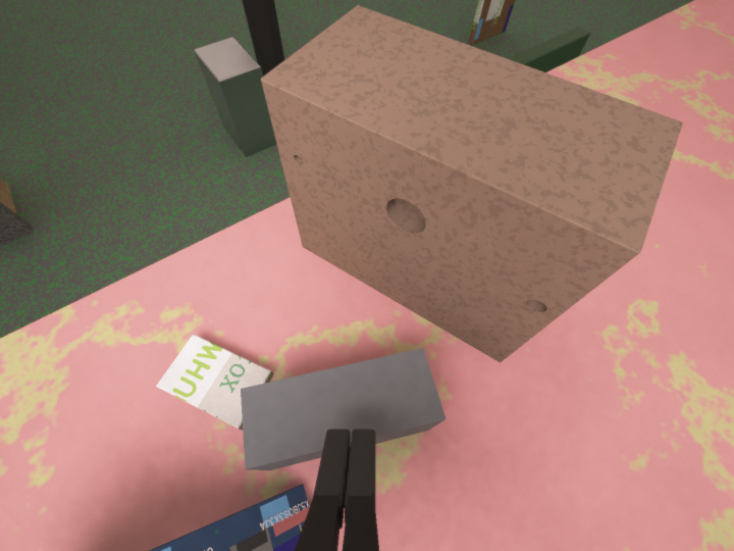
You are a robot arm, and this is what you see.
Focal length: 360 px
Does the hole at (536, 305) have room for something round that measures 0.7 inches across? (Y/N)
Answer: N
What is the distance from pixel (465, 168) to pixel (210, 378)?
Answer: 7.4 inches
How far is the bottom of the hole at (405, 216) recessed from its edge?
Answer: 0.3 inches
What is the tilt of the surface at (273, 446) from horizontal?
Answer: 0°
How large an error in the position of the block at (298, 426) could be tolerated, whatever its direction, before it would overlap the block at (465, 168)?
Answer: 1.5 inches
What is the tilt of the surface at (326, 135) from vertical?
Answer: 0°
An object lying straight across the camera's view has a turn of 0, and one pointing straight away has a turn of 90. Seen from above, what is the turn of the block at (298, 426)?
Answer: 13°
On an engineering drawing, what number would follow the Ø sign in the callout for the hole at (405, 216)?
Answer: 0.9 inches
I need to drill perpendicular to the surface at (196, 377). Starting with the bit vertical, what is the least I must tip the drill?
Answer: 0°
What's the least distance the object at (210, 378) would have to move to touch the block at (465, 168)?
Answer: 3.4 inches
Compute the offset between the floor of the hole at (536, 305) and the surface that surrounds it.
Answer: 0.2 inches
